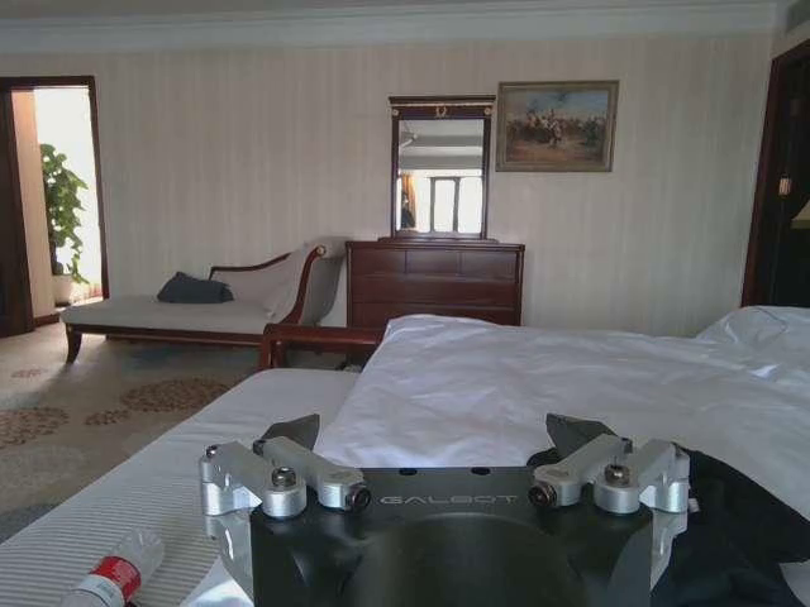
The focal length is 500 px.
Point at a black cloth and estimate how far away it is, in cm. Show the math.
Position in the image: (184, 290)
Edges: (162, 287), (228, 287)
Apparent size = 228 - 162 = 66 px
Actual size ≈ 45.3 cm
Depth = focal length × actual size / apparent size = 500 × 45.3 / 66 = 343.2 cm
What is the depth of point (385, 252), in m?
3.258
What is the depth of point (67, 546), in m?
0.774
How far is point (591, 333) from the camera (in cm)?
165.0
